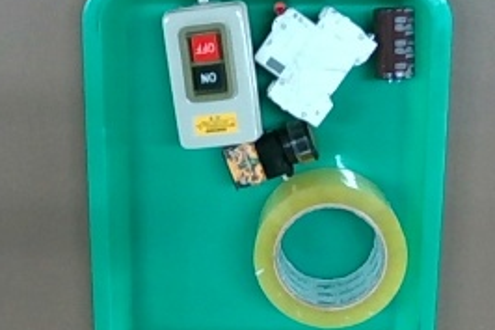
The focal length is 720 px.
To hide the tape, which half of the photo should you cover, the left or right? right
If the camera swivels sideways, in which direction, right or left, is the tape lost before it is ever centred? left
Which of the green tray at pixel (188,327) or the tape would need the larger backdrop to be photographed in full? the green tray
